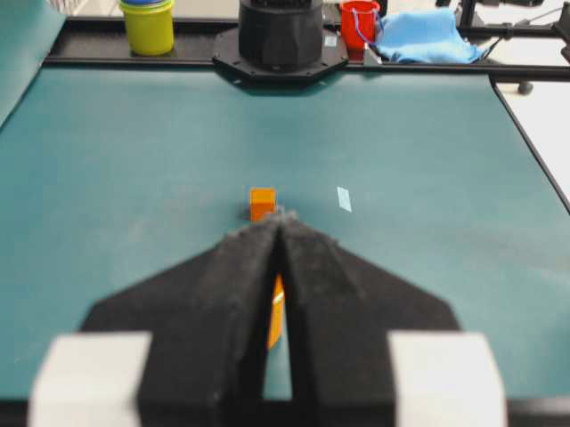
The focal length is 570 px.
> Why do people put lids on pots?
A lid keeps heat and steam in, so food cooks faster.
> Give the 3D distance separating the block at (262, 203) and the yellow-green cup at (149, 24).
515 mm
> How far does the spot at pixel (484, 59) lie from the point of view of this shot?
1024 mm
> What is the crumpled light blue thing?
a cloth
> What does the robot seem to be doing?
reaching for an object on the table
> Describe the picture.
A dark gripper with pale tips hangs over a teal table with orange objects on it, while containers, a cloth and a black base sit along the far edge.
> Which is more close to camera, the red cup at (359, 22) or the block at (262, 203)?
the block
